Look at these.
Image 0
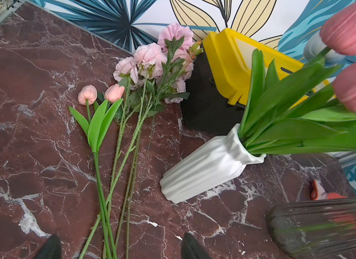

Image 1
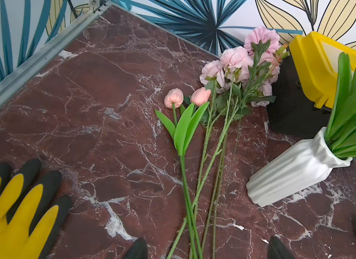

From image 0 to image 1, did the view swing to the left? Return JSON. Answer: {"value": "yes"}
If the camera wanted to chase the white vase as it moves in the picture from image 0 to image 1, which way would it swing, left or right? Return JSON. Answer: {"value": "right"}
